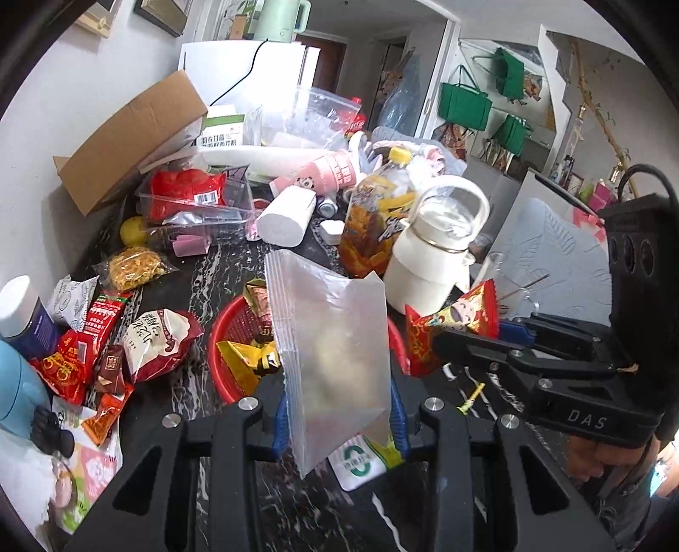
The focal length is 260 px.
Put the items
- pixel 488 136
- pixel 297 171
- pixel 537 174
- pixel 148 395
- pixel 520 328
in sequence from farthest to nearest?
pixel 488 136, pixel 537 174, pixel 297 171, pixel 148 395, pixel 520 328

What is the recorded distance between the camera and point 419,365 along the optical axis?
153 mm

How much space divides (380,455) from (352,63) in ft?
12.643

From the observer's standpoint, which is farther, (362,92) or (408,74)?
(362,92)

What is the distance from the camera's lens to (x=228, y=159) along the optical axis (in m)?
0.474

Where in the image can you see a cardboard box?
(127, 136)

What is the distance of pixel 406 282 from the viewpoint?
12.72 inches

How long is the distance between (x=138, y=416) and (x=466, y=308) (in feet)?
0.960

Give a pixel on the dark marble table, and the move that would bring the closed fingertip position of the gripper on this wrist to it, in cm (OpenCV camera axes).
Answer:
[183,293], offset (-20.7, -2.7, 17.5)

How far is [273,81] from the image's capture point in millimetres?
683

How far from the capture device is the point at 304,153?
435 mm

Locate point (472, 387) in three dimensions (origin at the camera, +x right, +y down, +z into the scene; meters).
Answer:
(0.172, 0.127, 0.287)

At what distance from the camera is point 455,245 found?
280 mm

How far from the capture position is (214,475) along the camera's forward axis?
47 millimetres

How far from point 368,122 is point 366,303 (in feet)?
10.323

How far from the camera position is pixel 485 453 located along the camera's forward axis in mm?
61

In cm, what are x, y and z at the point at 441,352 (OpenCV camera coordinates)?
(5.8, 3.6, 13.5)

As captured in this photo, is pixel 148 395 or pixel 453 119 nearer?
pixel 148 395

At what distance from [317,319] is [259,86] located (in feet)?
3.138

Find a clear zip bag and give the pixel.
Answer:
(335, 357)

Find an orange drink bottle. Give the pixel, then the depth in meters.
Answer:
(374, 225), 0.343 meters
